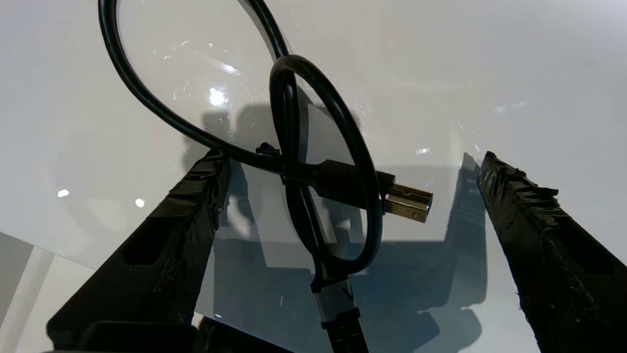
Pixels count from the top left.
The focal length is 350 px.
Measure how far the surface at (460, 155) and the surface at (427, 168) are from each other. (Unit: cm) Taking depth into account, the surface at (460, 155) and the surface at (427, 168) are 1.4 cm apart.
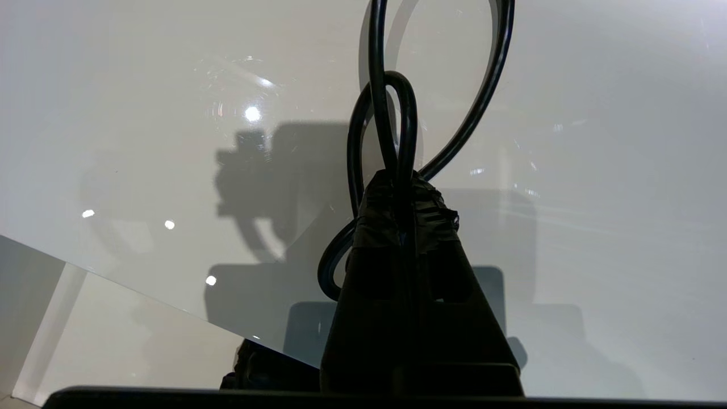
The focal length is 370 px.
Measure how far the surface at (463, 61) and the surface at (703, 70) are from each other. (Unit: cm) Taking depth into account, the surface at (463, 61) and the surface at (703, 70) are 9.0 cm apart.
